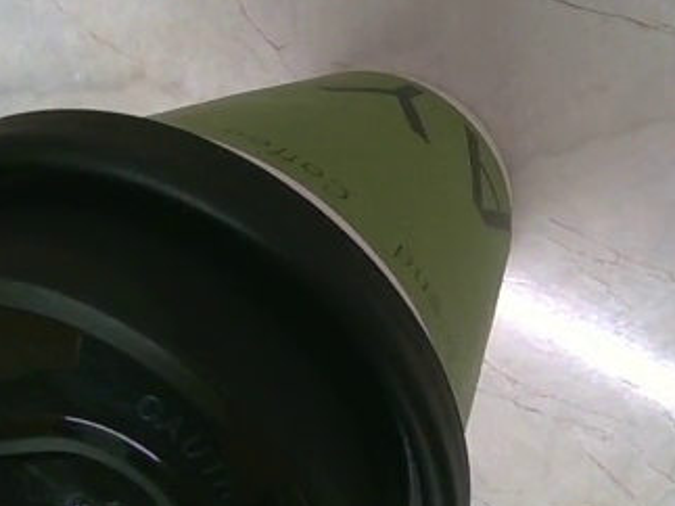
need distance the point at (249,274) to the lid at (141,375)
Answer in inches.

0.6 inches.

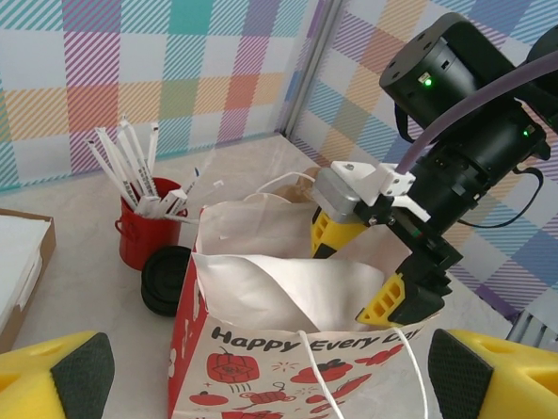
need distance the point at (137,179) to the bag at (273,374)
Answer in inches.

13.2 inches.

